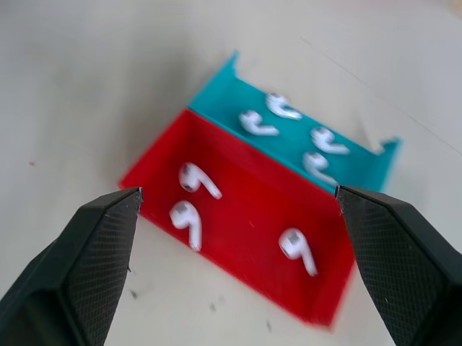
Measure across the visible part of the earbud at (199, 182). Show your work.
True size: about 1.7 cm
Edges: (191, 191), (207, 175)
Size in pixels = sqrt((207 - 191)^2 + (191 - 175)^2) = 23 px
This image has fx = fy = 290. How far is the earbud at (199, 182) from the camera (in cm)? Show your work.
Distance from the camera = focal length * true size / size in pixels = 290 * 1.7 / 23 = 21.4 cm
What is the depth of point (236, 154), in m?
0.232
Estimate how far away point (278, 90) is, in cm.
30.2
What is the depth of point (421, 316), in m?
0.061
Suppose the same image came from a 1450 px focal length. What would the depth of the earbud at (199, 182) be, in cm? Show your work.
Distance from the camera = focal length * true size / size in pixels = 1450 * 1.7 / 23 = 107.2 cm
